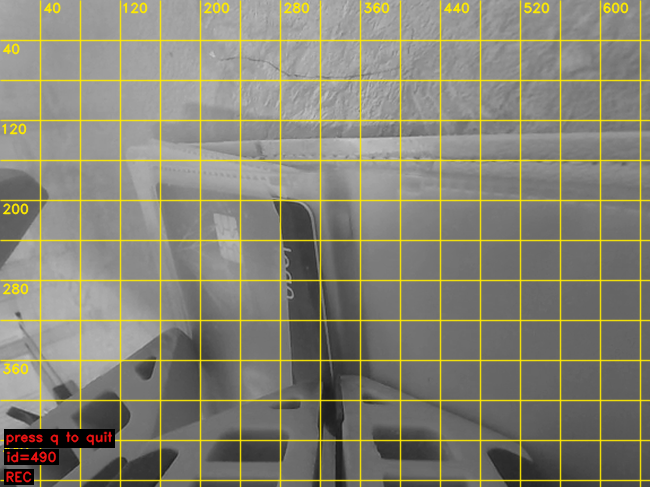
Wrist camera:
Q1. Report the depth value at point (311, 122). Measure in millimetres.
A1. Approximately 86 mm.

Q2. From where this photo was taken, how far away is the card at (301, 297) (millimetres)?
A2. Somewhere near 88 mm.

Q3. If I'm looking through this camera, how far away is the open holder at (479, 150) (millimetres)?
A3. It's about 62 mm away.

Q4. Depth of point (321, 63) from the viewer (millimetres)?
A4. The depth is 80 mm.

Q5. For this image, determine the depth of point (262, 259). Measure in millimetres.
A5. 93 mm from the camera.

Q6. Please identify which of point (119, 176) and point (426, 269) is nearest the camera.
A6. Point (426, 269), it seems.

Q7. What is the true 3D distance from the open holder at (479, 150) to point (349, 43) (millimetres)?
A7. It comes to 30 mm.

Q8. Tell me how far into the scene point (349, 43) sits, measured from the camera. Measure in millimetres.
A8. Looks like 74 mm.

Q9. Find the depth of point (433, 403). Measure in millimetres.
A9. Point (433, 403) sits about 79 mm away.

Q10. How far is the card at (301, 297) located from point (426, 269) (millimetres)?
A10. About 28 mm apart.

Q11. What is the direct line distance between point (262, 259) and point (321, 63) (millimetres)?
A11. The distance is about 40 mm.

